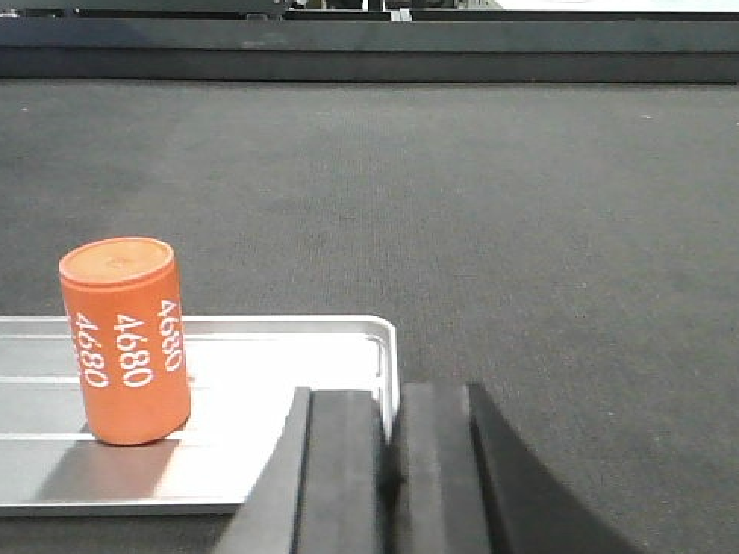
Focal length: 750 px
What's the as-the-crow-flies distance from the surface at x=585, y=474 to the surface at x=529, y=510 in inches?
9.8 inches
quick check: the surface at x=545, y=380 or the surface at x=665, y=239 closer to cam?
the surface at x=545, y=380
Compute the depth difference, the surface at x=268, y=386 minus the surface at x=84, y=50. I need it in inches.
-24.1 inches
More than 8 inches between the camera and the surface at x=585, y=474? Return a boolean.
true
